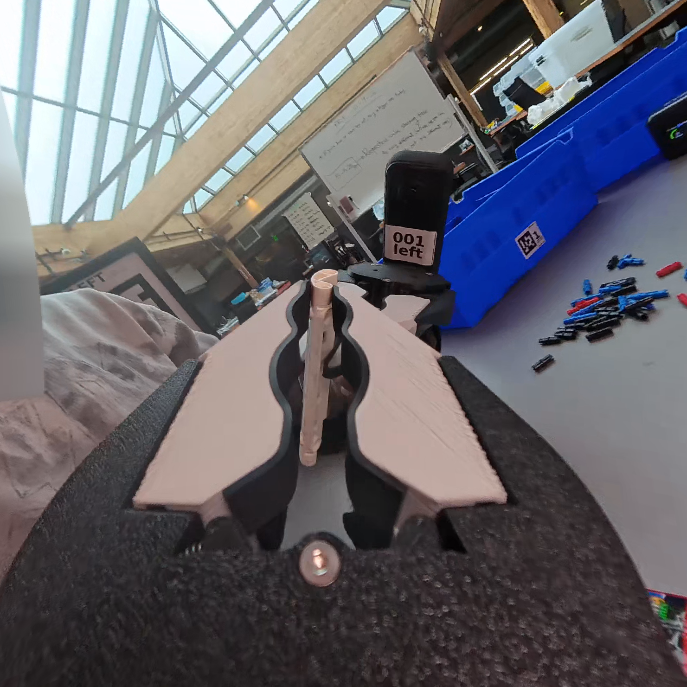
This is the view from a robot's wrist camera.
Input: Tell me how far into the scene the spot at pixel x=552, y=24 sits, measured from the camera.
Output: The depth is 421.3 centimeters.
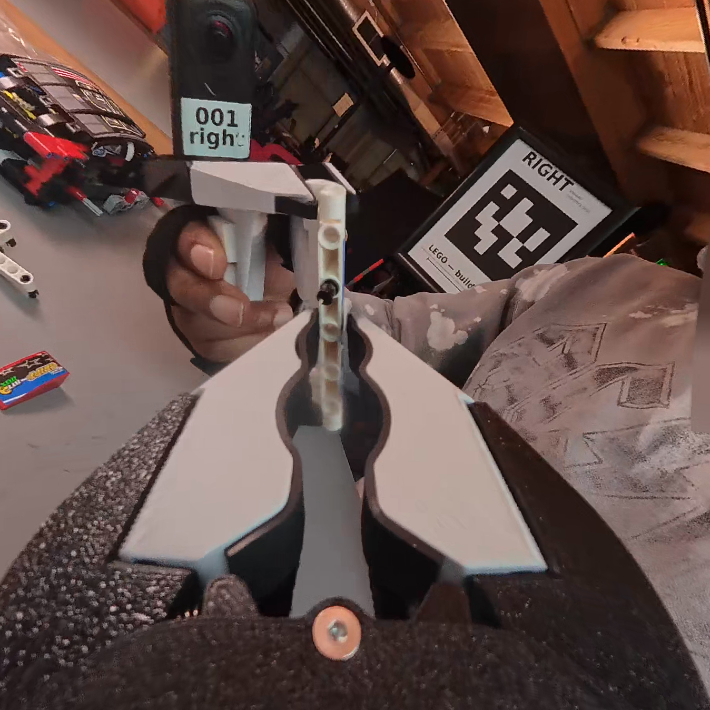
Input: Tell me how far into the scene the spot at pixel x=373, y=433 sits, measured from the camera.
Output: The depth is 41.9 centimeters.
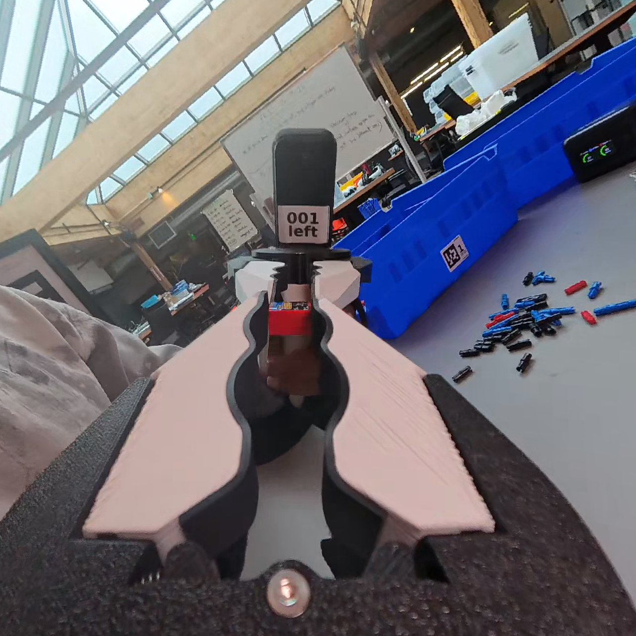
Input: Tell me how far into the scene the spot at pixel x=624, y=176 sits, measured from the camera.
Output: The depth is 47.7 centimeters.
